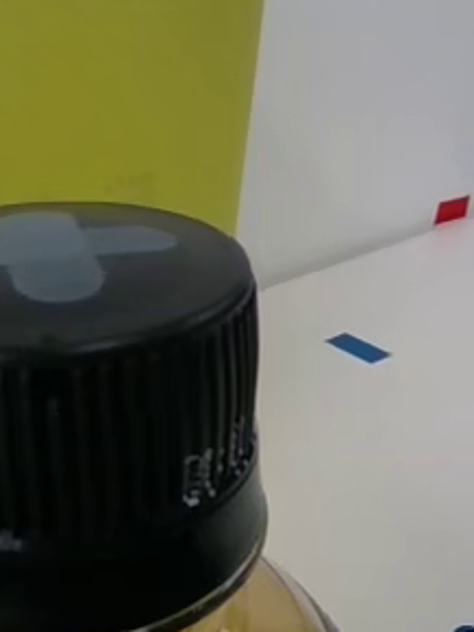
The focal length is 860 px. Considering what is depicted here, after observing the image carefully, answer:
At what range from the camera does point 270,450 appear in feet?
1.363

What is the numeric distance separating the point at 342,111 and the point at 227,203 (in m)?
0.327

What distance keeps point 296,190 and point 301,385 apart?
17.8 cm

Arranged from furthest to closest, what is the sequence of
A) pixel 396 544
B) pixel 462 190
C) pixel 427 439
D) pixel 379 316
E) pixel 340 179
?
pixel 462 190, pixel 340 179, pixel 379 316, pixel 427 439, pixel 396 544

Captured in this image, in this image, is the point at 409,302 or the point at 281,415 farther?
the point at 409,302

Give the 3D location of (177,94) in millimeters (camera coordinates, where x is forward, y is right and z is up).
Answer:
(256, -18, 64)

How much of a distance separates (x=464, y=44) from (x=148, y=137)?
0.489 meters

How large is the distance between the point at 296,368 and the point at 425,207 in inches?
10.79

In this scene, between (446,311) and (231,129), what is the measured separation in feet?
1.054

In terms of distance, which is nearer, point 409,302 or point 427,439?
point 427,439

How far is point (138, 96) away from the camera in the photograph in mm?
245

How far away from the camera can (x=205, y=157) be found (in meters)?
0.280

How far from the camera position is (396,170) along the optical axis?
0.675 metres

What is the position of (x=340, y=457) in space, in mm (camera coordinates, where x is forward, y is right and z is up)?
(413, 49, -69)

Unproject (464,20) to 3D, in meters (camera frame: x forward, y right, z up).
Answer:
(0.667, 0.164, 0.213)

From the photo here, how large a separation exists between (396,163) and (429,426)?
28.8 cm

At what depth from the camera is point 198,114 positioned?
270 mm

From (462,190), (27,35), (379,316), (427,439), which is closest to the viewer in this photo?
(27,35)

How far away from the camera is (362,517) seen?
369 millimetres

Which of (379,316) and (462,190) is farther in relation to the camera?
(462,190)

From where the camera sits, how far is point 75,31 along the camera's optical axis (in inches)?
8.84

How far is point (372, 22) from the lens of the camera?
1.974 ft

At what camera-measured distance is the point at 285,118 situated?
0.575 m
